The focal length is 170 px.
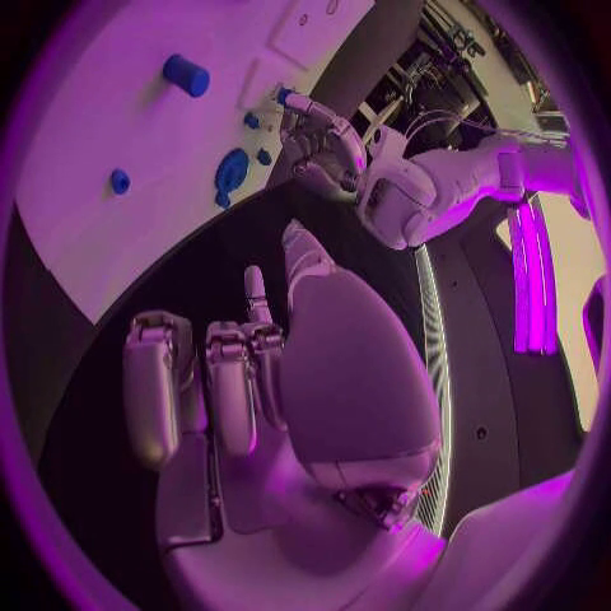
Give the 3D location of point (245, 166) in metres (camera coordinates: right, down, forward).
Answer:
(-0.084, -0.171, 0.222)

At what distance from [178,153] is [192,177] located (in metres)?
0.04

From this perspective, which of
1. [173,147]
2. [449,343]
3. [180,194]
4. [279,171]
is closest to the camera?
[173,147]

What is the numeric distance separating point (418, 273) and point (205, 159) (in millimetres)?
2515

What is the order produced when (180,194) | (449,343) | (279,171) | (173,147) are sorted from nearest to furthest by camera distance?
(173,147), (180,194), (279,171), (449,343)

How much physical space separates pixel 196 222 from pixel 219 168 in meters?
0.08

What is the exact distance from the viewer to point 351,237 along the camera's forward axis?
128.5cm

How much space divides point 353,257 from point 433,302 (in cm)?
120.9

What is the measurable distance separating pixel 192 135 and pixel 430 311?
7.013 feet

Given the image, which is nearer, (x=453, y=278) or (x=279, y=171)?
(x=279, y=171)

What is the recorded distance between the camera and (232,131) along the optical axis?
166 millimetres

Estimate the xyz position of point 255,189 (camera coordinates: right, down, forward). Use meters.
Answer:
(-0.101, -0.211, 0.346)

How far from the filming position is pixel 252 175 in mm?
292

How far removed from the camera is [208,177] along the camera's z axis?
191mm

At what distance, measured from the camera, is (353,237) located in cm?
129.7

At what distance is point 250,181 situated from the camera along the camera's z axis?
0.30m

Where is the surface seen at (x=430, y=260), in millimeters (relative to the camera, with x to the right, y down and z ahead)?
(1749, -496, 1888)

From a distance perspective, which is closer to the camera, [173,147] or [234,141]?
[173,147]

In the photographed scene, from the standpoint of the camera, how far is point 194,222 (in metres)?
0.23

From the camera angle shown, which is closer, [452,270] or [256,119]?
[256,119]

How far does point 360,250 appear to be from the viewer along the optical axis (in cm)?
130.4

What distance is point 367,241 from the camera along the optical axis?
1.42 m

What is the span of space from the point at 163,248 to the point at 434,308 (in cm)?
215.6
